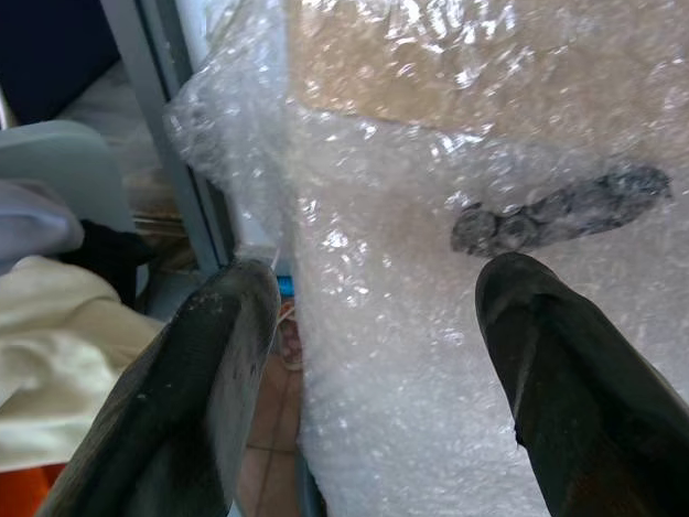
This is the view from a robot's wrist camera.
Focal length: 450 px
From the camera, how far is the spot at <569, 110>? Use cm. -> 11.3 centimeters.
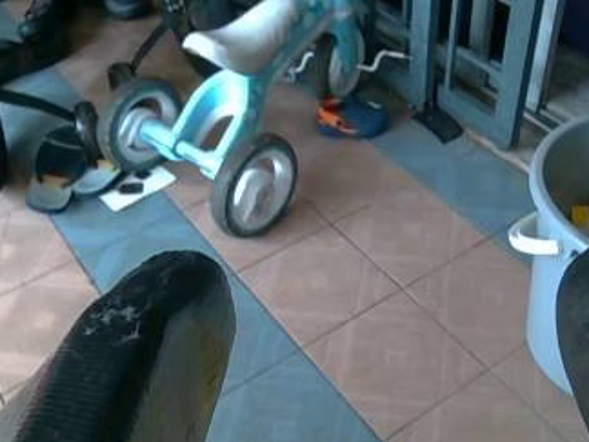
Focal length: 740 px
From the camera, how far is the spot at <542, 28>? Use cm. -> 111.1 centimeters.
